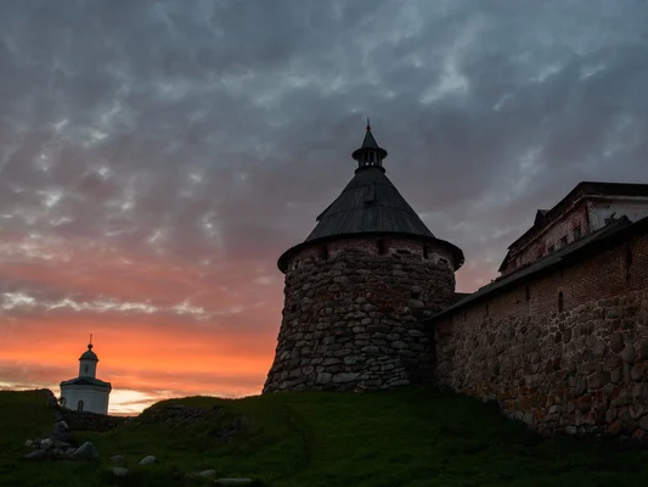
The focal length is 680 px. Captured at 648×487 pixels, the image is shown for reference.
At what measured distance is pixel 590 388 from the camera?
12.6 metres

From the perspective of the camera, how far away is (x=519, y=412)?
588 inches

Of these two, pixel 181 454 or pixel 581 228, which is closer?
pixel 181 454

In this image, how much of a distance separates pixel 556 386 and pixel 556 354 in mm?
645

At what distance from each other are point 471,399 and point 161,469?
8581mm

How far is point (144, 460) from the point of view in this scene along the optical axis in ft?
41.6

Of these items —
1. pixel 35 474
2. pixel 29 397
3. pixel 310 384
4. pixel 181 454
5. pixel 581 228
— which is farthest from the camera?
pixel 581 228

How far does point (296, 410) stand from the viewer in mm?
17162

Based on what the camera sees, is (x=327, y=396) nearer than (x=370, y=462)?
No

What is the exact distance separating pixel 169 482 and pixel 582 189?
2030cm

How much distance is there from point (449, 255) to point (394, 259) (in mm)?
2496

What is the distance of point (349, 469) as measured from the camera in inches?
482

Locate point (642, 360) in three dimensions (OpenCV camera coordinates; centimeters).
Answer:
(532, 196, 1137)

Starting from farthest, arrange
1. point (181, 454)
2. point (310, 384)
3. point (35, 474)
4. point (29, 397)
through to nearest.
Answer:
point (310, 384) > point (29, 397) > point (181, 454) > point (35, 474)

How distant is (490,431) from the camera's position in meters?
14.3

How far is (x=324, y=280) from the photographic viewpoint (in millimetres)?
22441

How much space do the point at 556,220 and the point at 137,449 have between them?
20552mm

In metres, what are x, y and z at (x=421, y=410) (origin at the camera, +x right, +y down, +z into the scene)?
(2.47, 4.25, 17.22)

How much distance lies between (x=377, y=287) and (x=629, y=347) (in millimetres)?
10670

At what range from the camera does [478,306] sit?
715 inches

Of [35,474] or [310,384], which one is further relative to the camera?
[310,384]

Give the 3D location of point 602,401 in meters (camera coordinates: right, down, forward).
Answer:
(4.98, 2.82, 12.17)

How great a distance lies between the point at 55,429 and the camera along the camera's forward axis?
48.2 feet
